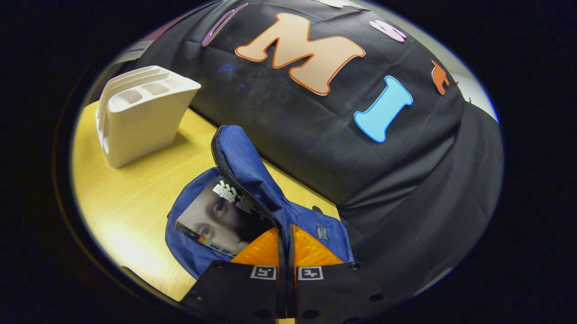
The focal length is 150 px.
Q1. Which one is farther, camera-wise: the spot at pixel (281, 232) or the spot at pixel (222, 64)? Tell me briefly.
A1. The spot at pixel (222, 64) is farther.

Q2. Which is closer: the schoolbag @ (189, 252), the spot at pixel (331, 103)? Tell me briefly.
A2. It looks like the schoolbag @ (189, 252) is nearer.

Q3. Estimate the distance between the camera and the spot at pixel (292, 78). Report lengths in meters. Tell me briefly.
A3. Roughly 0.396 m from the viewpoint.

